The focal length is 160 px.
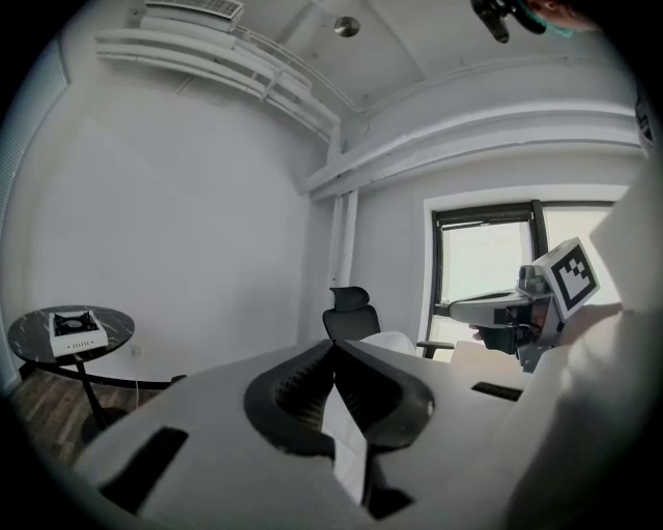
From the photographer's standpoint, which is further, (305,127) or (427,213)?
(305,127)

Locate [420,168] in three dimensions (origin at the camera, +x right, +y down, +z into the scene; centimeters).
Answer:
(75.1, -81.6, 110.7)

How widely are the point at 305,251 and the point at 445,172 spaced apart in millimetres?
1595

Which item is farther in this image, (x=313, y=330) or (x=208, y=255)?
(x=313, y=330)

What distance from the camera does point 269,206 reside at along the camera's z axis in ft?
4.795

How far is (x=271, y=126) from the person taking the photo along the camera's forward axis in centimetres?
139.7

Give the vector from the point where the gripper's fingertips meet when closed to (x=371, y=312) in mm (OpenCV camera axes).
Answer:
(302, 328, 1068)

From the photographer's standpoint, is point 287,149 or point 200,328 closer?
point 200,328

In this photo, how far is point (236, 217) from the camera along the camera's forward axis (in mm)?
1245

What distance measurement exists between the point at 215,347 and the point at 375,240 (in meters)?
1.766

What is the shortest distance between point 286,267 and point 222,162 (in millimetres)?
1212

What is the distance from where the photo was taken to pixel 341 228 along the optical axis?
157.3 cm

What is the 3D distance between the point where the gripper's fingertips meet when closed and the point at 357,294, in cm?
104.8

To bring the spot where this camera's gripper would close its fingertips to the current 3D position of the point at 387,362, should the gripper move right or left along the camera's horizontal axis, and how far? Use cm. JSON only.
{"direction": "right", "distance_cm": 2.2}

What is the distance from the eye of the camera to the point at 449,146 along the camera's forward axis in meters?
0.745

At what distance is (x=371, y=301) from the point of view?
1415 mm

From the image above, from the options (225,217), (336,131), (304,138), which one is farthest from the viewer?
(304,138)

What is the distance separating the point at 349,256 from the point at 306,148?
153.4 cm

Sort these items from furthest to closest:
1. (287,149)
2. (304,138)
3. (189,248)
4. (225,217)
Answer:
(304,138) → (287,149) → (225,217) → (189,248)

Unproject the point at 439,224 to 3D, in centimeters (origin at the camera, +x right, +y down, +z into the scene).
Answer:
(103.4, -38.1, 130.3)

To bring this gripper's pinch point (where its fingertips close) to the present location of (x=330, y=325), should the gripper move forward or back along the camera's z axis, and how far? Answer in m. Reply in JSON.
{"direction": "forward", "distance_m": 0.756}

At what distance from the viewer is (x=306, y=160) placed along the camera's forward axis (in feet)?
5.734

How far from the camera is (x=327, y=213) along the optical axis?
200.4 cm

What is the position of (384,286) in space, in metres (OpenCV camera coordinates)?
(0.472, 0.201, 1.343)

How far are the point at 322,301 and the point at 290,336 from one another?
0.578 m

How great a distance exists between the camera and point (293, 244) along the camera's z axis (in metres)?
1.665

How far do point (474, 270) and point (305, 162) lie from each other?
2.178m
